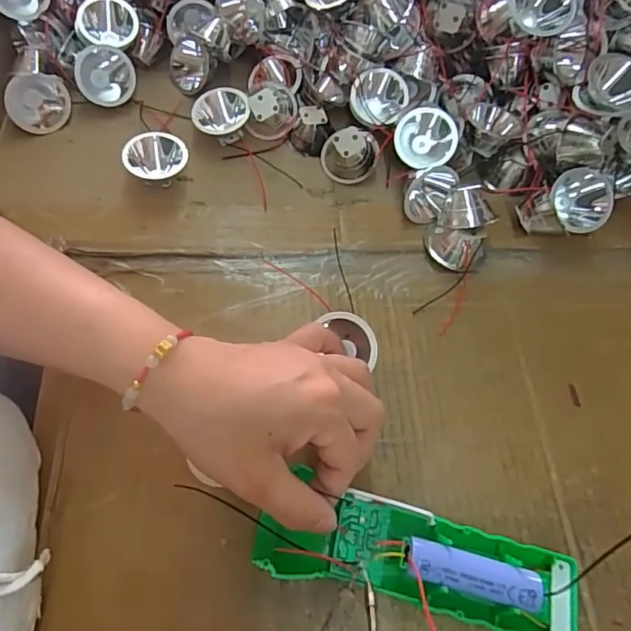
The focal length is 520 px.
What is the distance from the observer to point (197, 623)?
27.6 centimetres

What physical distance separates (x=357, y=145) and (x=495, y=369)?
0.18 m

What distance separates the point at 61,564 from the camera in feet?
0.91

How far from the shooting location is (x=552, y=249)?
1.228ft

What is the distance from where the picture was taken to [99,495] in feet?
0.96

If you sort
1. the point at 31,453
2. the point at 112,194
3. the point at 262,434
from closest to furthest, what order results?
the point at 262,434 < the point at 31,453 < the point at 112,194

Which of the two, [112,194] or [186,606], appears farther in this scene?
[112,194]

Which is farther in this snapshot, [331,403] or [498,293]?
[498,293]

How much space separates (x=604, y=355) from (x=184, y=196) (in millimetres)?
300

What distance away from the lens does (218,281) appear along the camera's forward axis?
0.35 meters

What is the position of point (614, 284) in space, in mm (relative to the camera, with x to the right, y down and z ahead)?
(203, -25, 369)

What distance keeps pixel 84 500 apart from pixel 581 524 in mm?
273

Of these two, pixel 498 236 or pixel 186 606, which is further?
pixel 498 236

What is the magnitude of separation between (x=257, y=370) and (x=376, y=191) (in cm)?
19.9

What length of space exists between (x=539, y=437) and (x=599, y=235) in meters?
0.15

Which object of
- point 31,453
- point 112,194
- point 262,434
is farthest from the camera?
point 112,194

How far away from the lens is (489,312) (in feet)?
1.18

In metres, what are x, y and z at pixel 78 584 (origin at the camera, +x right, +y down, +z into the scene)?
(-0.124, 0.138, 0.276)

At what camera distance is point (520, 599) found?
0.866ft

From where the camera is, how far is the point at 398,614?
0.28 meters

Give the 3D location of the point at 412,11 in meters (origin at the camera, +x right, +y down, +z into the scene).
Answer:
(0.071, -0.229, 0.371)

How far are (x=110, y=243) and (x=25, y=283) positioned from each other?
10.7 cm

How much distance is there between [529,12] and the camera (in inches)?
13.15
